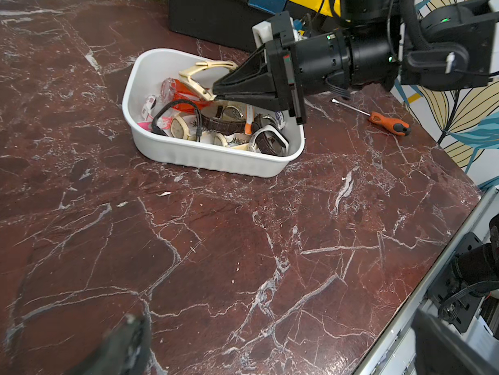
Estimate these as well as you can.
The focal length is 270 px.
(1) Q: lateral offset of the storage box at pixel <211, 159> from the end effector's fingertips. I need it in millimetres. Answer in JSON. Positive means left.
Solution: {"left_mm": 94}
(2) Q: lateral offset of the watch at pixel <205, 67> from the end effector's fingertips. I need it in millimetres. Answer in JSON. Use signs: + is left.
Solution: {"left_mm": 99}
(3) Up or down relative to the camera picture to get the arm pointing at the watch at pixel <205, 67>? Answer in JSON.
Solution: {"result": "up"}
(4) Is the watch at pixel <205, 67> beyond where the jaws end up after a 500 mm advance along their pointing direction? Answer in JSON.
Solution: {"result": false}
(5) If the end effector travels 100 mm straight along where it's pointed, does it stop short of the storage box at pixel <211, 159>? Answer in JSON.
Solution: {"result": true}
